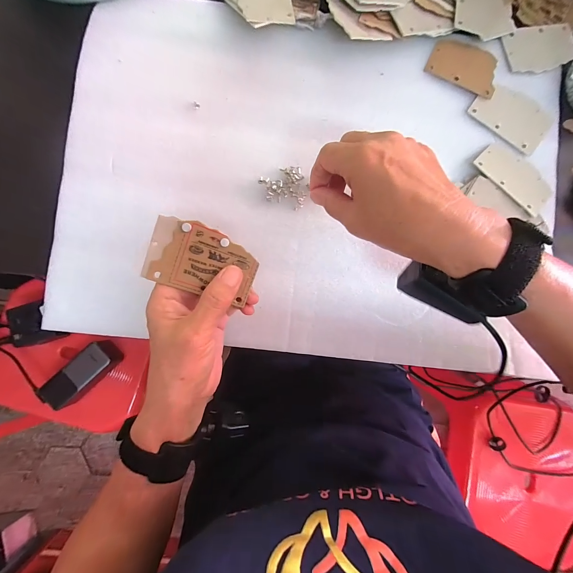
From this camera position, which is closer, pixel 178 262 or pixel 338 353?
pixel 178 262

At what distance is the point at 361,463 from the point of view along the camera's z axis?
261 mm

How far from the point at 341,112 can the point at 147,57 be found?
0.700ft

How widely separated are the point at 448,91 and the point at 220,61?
0.254 meters

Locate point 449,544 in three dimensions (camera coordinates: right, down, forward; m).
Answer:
(0.101, 0.160, 0.172)

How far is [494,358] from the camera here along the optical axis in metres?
0.277

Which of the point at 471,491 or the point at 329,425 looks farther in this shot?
the point at 471,491

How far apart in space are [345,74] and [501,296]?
0.932 feet

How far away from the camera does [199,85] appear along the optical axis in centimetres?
29.7

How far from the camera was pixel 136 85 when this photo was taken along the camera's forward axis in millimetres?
291

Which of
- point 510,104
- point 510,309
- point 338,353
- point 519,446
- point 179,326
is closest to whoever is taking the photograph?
point 510,309

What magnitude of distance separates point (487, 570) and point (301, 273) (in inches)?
9.39

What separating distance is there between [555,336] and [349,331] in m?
0.153

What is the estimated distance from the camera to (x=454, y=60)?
0.312 metres

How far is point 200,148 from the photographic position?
0.973ft

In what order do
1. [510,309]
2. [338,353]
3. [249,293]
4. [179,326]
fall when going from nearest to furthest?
[510,309]
[179,326]
[249,293]
[338,353]

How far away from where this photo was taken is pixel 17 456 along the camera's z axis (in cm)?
98.4

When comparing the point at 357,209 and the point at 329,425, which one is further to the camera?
the point at 329,425

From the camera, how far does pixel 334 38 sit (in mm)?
304

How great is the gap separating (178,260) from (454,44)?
1.262ft

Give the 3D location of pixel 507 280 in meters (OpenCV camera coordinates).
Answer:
(0.130, -0.003, 0.165)

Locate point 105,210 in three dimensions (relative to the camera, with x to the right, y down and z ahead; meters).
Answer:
(-0.186, -0.078, 0.286)

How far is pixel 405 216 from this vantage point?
7.05 inches
